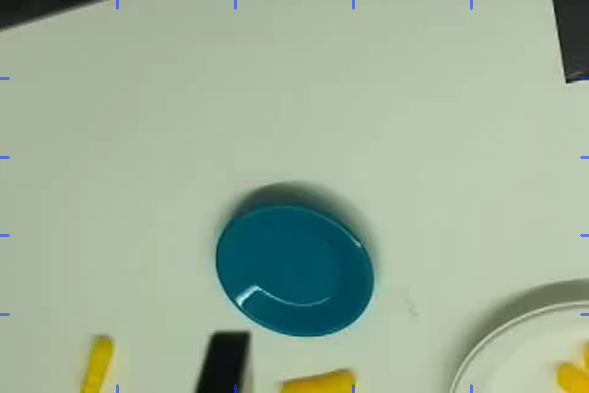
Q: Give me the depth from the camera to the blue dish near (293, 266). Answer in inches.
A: 21.7
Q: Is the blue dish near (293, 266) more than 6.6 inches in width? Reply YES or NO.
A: NO
